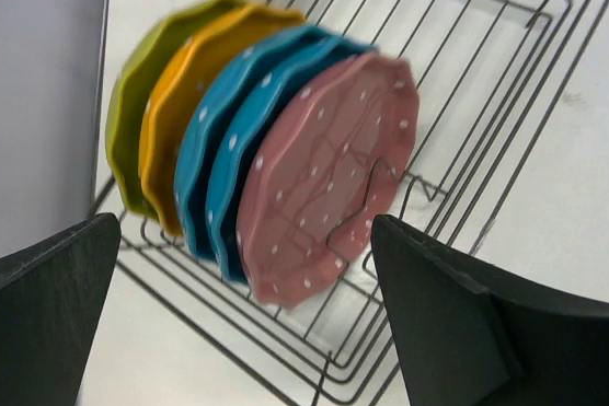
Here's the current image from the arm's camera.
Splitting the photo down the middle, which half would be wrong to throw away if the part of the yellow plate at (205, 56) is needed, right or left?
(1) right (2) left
2
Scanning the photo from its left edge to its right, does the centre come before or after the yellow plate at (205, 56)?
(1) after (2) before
1
